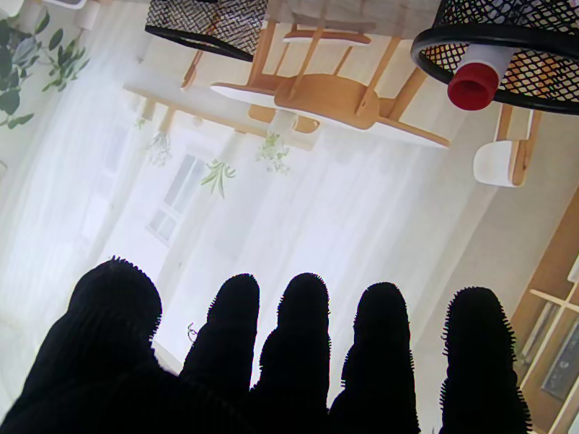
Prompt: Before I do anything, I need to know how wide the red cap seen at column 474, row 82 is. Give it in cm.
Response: 1.4 centimeters

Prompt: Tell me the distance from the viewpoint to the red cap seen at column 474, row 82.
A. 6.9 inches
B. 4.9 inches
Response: B.

